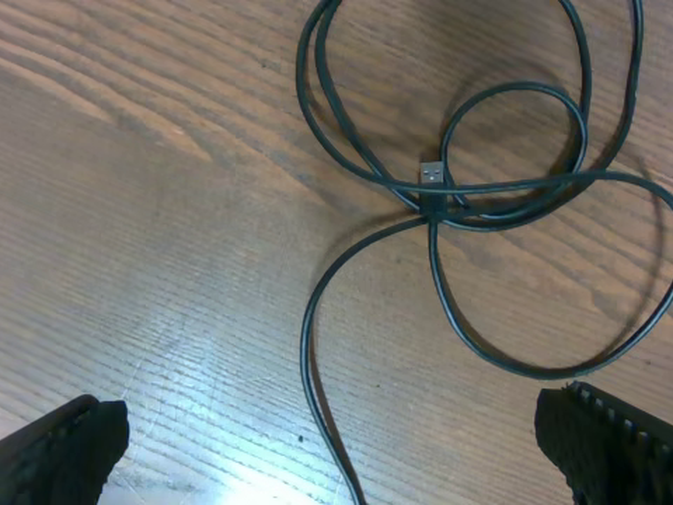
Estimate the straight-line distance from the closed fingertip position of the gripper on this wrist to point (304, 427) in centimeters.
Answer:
18.6

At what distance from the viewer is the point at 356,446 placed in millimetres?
269

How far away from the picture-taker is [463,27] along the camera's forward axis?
0.886 ft

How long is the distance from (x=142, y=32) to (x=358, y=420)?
10.19 inches

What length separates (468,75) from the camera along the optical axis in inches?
10.64

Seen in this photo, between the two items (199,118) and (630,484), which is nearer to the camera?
(630,484)

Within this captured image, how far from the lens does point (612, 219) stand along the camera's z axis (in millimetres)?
275

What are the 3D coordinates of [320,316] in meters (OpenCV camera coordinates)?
(-0.010, 0.037, 0.267)

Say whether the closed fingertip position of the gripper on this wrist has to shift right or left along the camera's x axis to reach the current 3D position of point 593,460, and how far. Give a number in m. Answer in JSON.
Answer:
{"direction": "right", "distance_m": 0.048}

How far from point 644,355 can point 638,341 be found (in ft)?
0.033

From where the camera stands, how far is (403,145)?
0.881 ft

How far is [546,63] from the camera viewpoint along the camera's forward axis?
27.2cm

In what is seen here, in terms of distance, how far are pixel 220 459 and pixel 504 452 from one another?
0.169m

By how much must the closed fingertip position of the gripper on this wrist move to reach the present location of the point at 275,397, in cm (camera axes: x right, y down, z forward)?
(-3.3, 5.1, 17.1)

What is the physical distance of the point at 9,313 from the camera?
259 millimetres

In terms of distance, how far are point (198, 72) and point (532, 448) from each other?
298 millimetres

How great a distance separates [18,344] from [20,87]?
5.85 inches

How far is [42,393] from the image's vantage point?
0.260 meters

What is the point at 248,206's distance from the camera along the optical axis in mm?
265

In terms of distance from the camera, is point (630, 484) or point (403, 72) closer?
point (630, 484)

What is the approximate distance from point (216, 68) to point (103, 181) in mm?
93

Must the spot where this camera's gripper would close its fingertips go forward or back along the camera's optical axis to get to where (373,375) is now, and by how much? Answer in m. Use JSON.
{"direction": "forward", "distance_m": 0.174}

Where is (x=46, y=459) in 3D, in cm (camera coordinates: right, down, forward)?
(-4.7, 3.3, 7.2)

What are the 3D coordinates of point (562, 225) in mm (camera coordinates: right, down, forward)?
(136, -16, 274)
